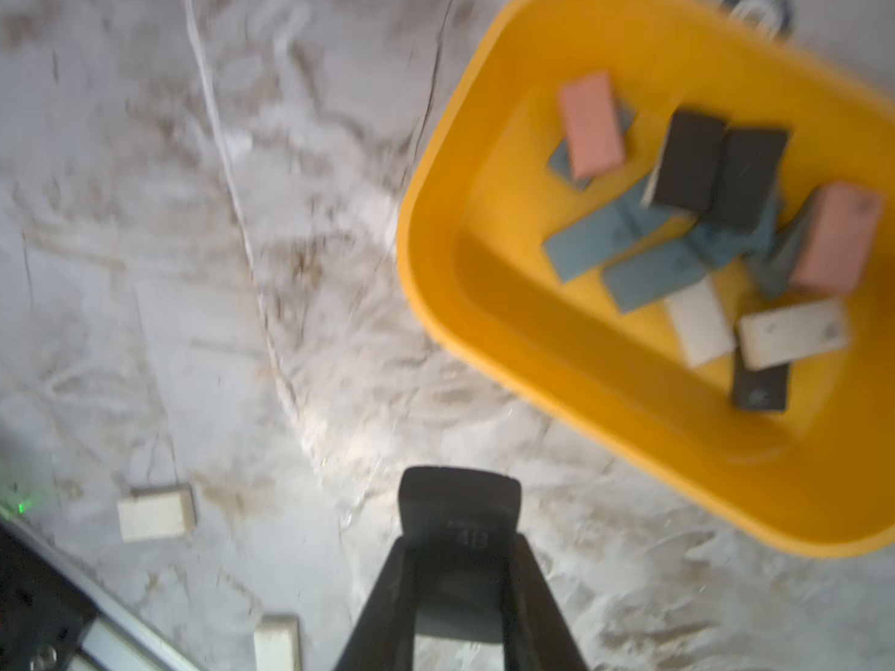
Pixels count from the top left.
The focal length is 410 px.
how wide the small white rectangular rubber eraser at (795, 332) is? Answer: 25 millimeters
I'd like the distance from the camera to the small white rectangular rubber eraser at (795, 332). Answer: 202 millimeters
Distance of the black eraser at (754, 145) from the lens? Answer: 190 millimeters
